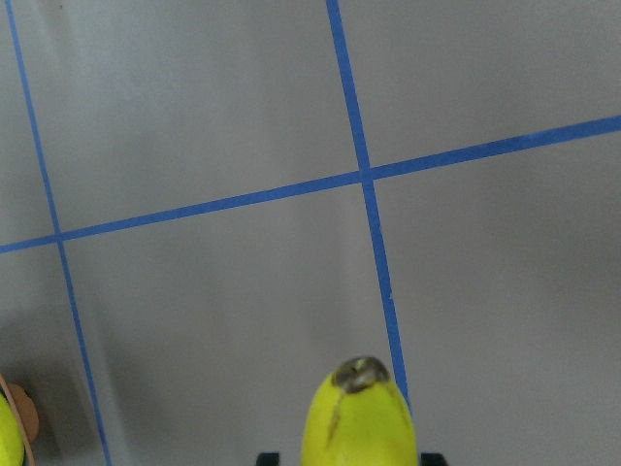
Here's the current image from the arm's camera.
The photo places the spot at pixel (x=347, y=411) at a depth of 12.3 centimeters.
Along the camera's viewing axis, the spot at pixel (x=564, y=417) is 33.3 centimeters out.
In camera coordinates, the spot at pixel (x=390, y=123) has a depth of 35.7 centimeters.
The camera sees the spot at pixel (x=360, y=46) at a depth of 35.9 centimeters.
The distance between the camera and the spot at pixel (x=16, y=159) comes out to 56.2 centimeters.
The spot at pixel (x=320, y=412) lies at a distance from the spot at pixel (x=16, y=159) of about 59.1 centimeters.
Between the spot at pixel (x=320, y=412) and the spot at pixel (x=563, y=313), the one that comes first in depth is the spot at pixel (x=320, y=412).
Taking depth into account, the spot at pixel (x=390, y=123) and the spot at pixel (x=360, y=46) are 6.7 centimeters apart.
